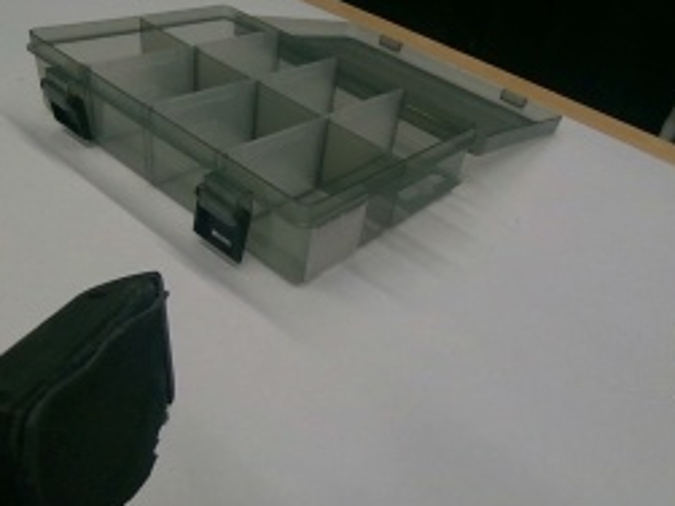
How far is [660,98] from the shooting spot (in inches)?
63.69

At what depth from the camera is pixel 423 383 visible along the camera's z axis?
0.217 meters

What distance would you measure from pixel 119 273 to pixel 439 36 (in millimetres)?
1569

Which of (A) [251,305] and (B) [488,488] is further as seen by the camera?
(A) [251,305]

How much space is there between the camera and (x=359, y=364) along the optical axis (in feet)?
0.721

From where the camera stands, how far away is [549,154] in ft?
1.273

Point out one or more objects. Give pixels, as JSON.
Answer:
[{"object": "box", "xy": [267, 125]}]

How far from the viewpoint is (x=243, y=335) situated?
0.731 feet

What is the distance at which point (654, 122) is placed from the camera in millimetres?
1653

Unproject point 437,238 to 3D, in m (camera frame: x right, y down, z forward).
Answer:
(0.050, -0.007, 0.290)

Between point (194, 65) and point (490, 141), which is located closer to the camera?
point (194, 65)

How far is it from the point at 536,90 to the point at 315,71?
0.925 feet

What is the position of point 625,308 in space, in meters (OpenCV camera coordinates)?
(0.137, 0.026, 0.269)

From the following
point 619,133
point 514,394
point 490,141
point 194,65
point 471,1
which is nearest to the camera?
point 514,394

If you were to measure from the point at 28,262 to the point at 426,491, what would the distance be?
0.568ft

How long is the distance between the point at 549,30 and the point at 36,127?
68.31 inches

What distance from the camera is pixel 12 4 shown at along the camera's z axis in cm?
44.2

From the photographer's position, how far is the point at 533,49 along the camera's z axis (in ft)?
5.873
